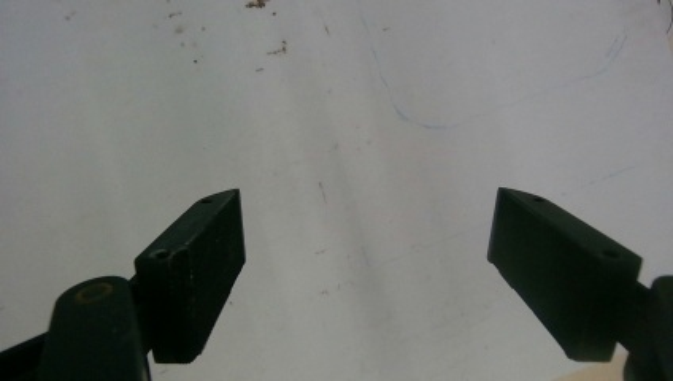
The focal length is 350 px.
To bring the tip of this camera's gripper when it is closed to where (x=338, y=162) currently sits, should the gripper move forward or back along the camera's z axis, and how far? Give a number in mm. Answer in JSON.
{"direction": "forward", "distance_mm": 115}

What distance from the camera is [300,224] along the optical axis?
0.227 meters

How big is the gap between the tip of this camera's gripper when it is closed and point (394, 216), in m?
0.123

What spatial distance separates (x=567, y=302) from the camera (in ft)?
0.235

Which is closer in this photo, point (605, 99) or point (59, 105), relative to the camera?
point (59, 105)

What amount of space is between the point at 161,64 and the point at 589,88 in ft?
0.949

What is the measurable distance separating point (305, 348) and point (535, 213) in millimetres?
190

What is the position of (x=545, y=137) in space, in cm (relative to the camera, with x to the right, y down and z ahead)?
(14.4, -3.6, 23.7)

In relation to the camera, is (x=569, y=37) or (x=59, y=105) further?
(x=569, y=37)

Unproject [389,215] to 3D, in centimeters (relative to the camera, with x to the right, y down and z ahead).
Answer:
(3.6, 1.7, 23.0)

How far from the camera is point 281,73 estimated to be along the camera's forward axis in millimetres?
224

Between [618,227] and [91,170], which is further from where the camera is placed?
[618,227]

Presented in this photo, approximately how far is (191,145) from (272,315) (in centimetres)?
12.2

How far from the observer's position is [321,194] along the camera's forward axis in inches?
8.95

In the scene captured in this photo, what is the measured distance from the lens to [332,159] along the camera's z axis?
0.746 ft

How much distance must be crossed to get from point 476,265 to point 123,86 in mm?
260

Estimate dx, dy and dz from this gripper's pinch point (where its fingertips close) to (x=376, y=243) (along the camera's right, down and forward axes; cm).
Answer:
(1.9, 2.9, 11.8)

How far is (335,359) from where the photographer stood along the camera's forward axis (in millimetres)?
230

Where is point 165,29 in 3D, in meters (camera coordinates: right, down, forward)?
(-0.109, -0.103, 0.219)

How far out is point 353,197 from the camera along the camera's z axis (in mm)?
229

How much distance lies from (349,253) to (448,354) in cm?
9.8

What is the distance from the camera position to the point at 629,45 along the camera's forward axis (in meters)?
0.240

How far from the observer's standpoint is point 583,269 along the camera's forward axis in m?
0.067

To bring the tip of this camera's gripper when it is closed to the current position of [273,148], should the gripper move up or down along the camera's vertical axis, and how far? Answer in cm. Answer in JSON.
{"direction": "up", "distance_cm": 3.4}

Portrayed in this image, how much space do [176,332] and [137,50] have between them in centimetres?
21.2
